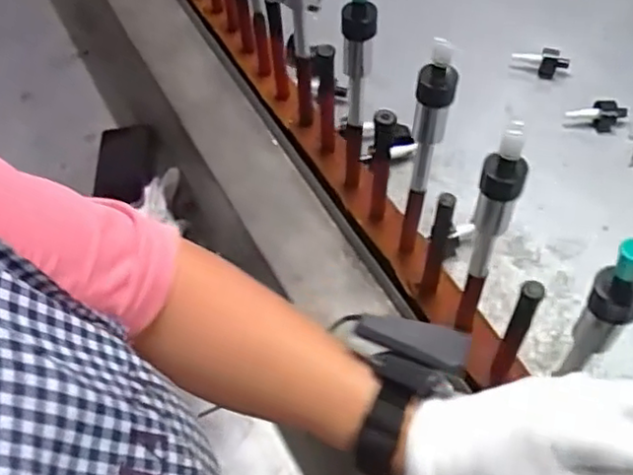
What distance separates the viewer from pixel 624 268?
37.6cm

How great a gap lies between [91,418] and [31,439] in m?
0.029

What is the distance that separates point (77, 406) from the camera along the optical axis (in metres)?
0.274

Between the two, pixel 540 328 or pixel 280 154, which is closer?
pixel 540 328

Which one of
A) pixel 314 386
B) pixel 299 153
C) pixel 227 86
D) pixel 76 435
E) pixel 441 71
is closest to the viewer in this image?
pixel 76 435

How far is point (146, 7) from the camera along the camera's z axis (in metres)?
0.921

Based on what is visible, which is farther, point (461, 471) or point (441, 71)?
point (441, 71)

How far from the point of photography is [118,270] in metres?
0.379

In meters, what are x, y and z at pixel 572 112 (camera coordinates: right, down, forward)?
(0.303, -0.148, 0.790)

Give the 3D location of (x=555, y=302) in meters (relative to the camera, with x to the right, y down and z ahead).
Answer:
(0.238, 0.064, 0.663)

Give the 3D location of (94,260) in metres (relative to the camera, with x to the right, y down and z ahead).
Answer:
(-0.123, 0.013, 0.368)

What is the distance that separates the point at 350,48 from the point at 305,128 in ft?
0.660

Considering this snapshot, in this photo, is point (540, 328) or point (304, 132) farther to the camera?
point (304, 132)

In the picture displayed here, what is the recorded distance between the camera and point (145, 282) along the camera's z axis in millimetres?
391

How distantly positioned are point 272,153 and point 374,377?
0.418 m

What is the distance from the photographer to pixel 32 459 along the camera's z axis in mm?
251

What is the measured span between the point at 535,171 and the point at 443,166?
0.109 meters

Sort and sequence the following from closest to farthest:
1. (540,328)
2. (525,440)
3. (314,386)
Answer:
(525,440)
(314,386)
(540,328)

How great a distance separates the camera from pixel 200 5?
888mm

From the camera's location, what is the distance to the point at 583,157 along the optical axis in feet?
2.512

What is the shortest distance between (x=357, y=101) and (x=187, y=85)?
295mm

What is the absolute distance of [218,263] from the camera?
1.416 ft

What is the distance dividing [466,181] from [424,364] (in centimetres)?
38.1
